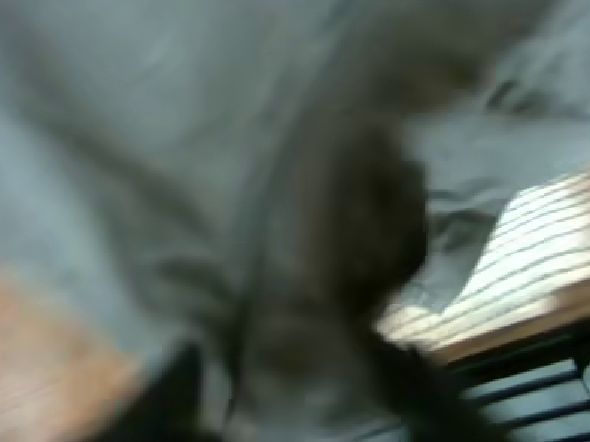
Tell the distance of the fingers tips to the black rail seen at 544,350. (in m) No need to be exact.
0.16

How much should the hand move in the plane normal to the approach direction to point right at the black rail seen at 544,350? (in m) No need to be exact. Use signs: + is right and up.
0.11, -0.08

